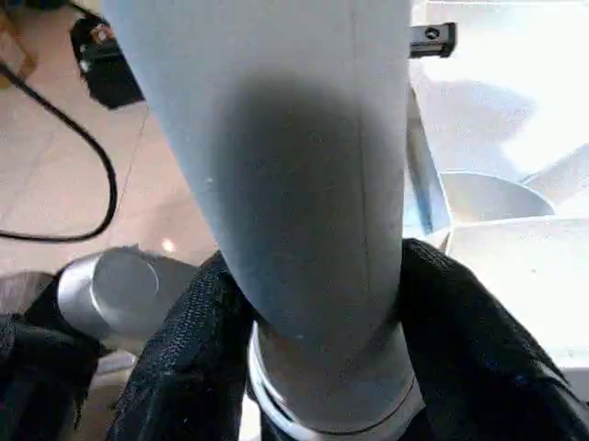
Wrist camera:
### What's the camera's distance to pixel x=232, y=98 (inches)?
Around 1.9 inches.

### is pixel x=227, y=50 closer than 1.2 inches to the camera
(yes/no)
no

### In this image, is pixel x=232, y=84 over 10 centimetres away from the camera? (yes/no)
no

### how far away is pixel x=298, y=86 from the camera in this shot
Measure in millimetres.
I'd say 48 millimetres.

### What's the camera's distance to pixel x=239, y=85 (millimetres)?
Depth: 47 millimetres.

